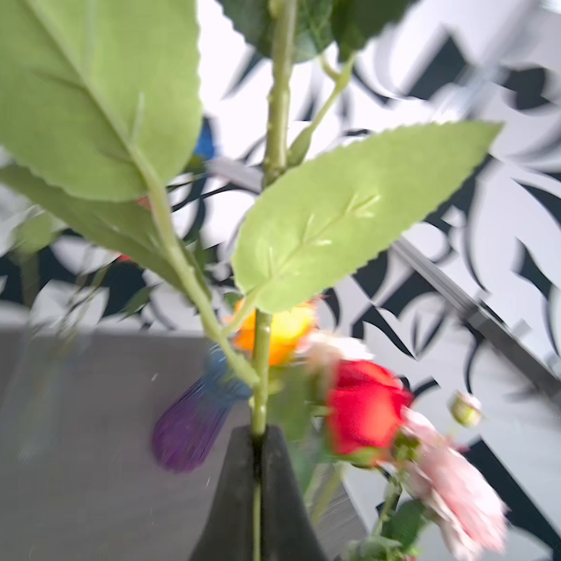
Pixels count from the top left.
Q: For this image, determine the depth of the green leaf at (406, 158). I need it in mm. Roughly is fine.
A: About 63 millimeters
Q: Depth estimate for the purple vase, please. I need it in mm. Roughly is fine.
A: About 517 millimeters
Q: how wide the green leaf at (406, 158) is, in mm? Roughly is fine.
A: About 24 millimeters
